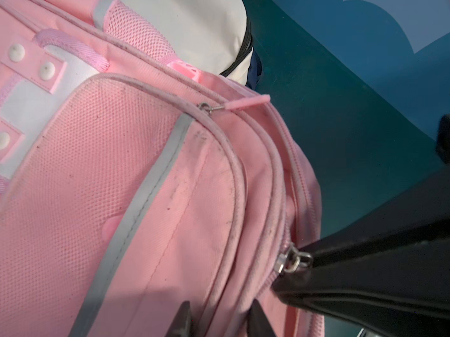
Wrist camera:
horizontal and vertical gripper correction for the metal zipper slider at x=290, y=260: right by 0.031 metres and up by 0.012 metres
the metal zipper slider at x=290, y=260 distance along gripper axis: 0.007 metres
